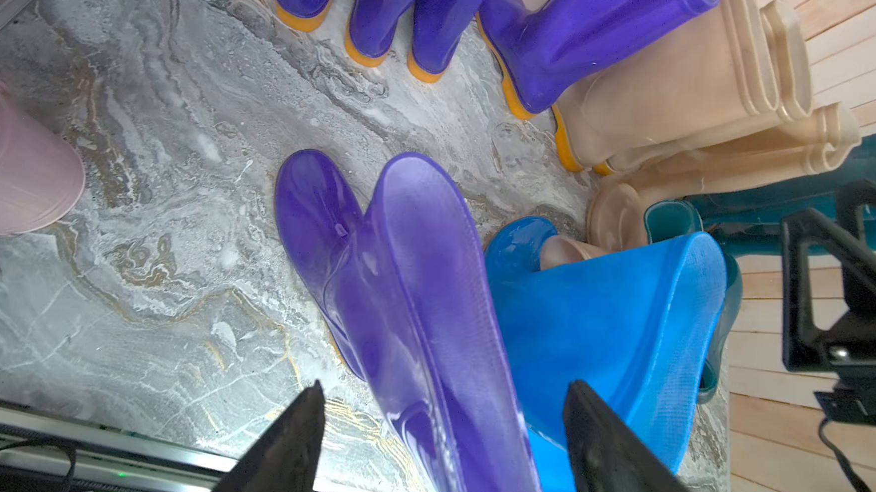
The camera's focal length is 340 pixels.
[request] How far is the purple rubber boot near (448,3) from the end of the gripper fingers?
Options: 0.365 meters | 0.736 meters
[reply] 0.365 meters
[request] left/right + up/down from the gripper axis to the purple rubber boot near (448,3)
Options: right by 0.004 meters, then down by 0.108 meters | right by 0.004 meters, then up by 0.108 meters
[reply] right by 0.004 meters, then up by 0.108 meters
